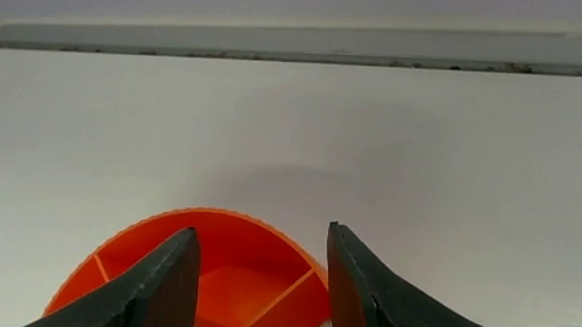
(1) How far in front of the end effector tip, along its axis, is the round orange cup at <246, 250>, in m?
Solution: 0.047
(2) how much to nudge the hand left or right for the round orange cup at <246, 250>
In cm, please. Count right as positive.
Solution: -1.0
